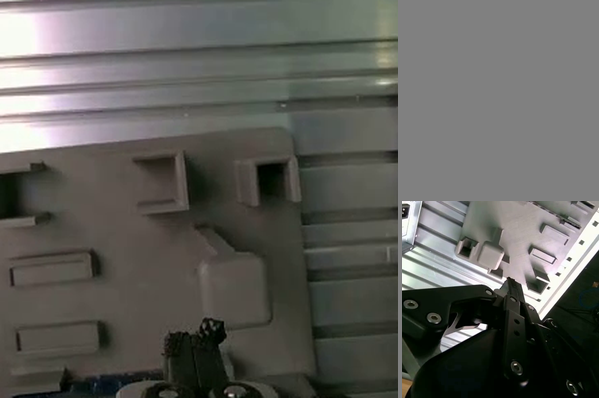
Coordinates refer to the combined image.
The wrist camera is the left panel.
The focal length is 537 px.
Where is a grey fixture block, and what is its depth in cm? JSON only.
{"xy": [119, 221], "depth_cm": 36.0}
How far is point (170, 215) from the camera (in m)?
0.360
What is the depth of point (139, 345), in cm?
35.8
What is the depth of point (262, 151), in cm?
36.5
